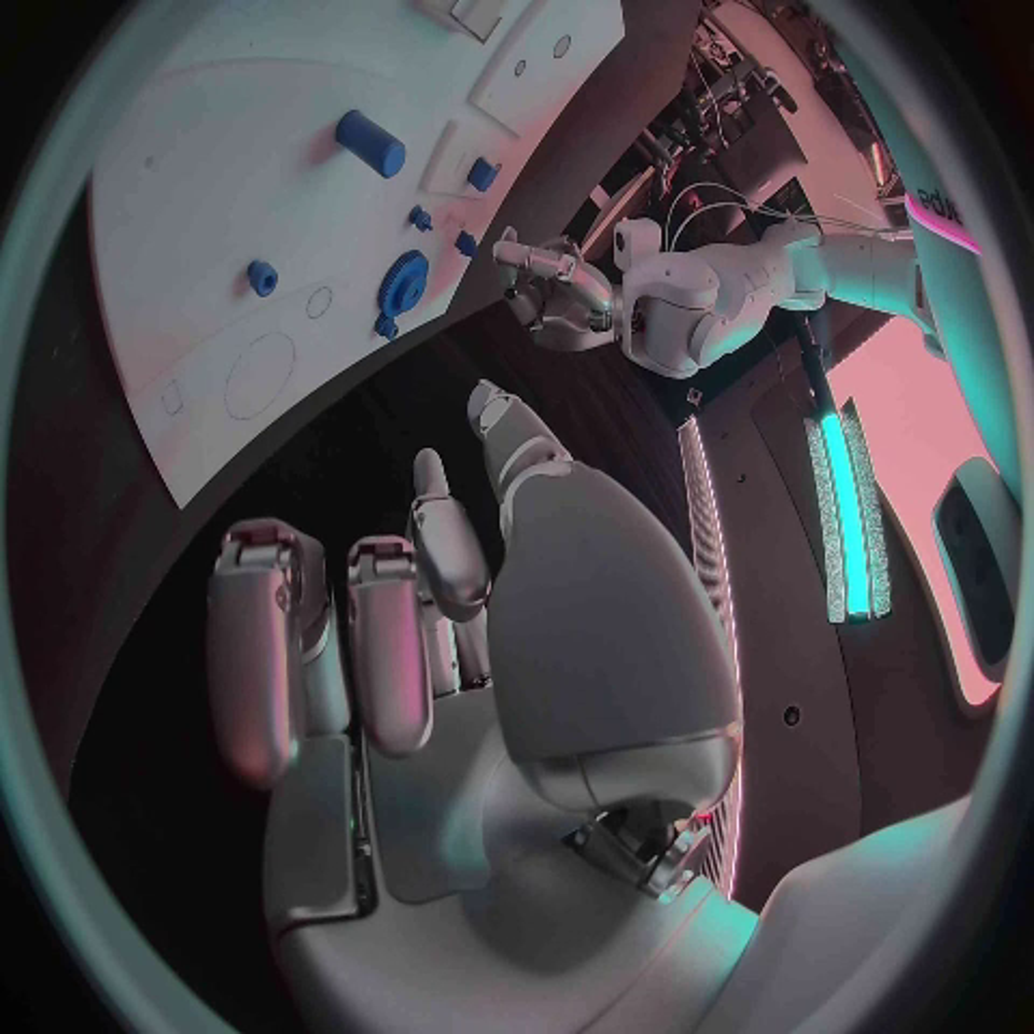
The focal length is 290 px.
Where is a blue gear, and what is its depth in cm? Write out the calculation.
Position in the image: (403, 285)
Endpoints: (387, 316), (419, 252)
Size in the image = sqrt((419 - 387)**2 + (316 - 252)**2) = 72 px
Actual size ~ 5.9 cm
Depth = focal length * actual size / size in the image = 290 * 5.9 / 72 = 23.8 cm
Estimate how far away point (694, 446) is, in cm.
221.7
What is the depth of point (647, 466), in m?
1.59
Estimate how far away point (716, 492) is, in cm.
174.2
